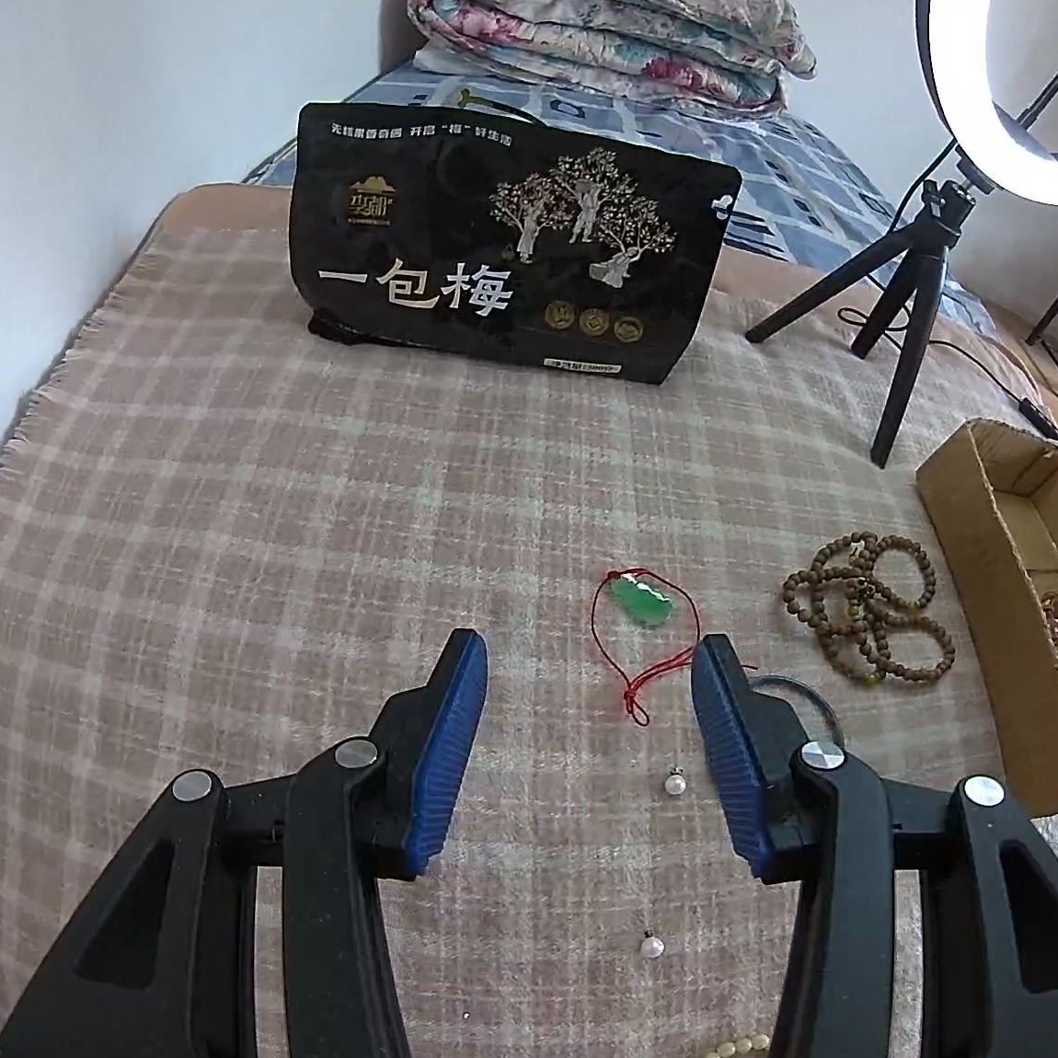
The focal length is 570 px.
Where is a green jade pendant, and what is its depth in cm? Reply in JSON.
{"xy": [644, 603], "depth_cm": 26.1}
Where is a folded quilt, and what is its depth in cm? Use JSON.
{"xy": [612, 15], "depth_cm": 71.9}
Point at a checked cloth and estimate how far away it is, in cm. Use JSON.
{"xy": [216, 521], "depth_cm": 22.9}
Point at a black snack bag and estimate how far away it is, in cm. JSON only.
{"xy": [506, 249], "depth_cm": 28.4}
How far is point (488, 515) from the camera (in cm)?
26.9
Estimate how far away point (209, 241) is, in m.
0.346
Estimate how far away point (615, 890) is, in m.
0.183
